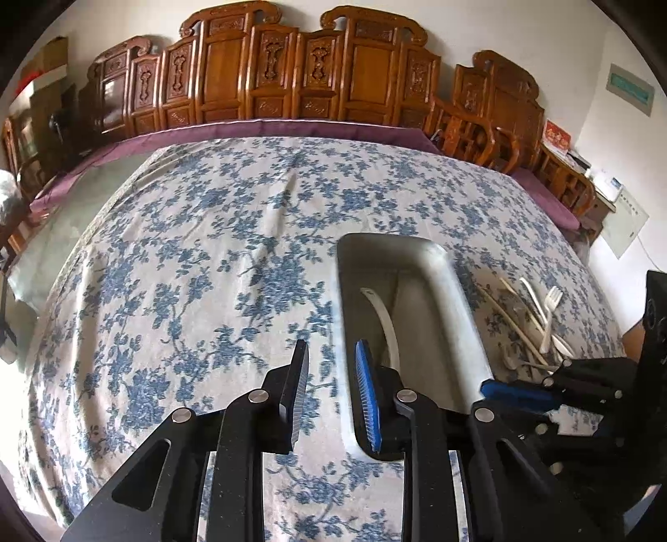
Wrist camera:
camera proximity pixel (133, 216) vs pixel (155, 329) - pixel (155, 329)
pixel (176, 111) depth estimate - 90 cm
farther item, pixel (135, 174) vs pixel (376, 117) - pixel (376, 117)
pixel (394, 262) distance from lens - 29 cm
spatial distance pixel (176, 111) to pixel (155, 329) - 130 cm
pixel (199, 234) z-depth - 31 cm
pixel (199, 234) distance from pixel (133, 216) - 16 cm
